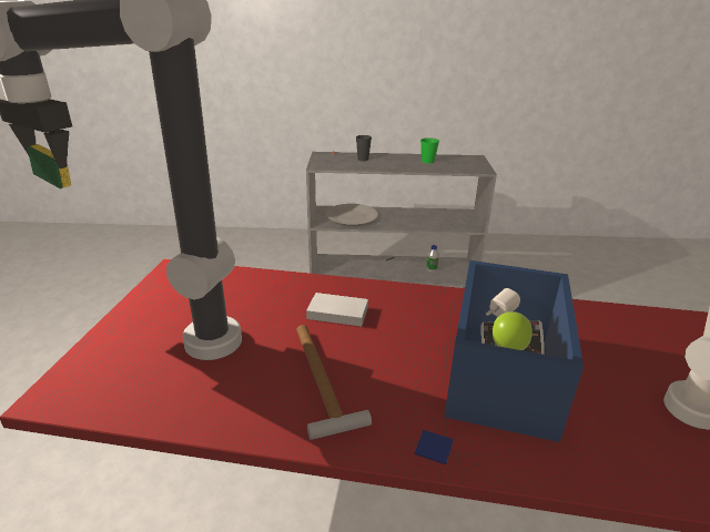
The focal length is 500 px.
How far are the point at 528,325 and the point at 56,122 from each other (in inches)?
36.54

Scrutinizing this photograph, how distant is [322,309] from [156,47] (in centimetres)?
63.6

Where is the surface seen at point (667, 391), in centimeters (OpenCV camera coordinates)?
(59.1, 23.8, 94.5)

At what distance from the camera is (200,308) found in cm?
100.0

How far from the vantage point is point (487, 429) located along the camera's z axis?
34.95 inches

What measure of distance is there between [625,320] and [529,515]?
89.8 centimetres

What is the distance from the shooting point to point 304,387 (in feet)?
3.192

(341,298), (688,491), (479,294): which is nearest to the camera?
(688,491)

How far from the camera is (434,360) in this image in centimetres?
104.8

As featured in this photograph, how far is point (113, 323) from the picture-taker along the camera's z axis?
1145 millimetres

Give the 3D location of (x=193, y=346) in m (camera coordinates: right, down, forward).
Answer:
(-0.331, 0.165, 1.025)

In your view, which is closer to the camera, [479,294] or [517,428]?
[517,428]

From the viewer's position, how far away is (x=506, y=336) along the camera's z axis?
0.859m

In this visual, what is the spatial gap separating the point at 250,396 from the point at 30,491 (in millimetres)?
1361

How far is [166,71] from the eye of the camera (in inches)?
30.60

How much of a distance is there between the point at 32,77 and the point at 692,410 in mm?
1324

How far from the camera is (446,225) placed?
238.5cm

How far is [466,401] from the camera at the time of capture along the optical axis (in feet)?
2.887

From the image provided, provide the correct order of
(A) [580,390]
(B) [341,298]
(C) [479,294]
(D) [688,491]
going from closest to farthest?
(D) [688,491], (A) [580,390], (C) [479,294], (B) [341,298]

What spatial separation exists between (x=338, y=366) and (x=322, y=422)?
180 mm

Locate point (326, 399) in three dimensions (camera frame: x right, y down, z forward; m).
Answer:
(-0.052, 0.245, 0.914)

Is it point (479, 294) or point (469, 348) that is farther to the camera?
point (479, 294)

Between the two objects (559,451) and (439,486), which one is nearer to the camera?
(439,486)
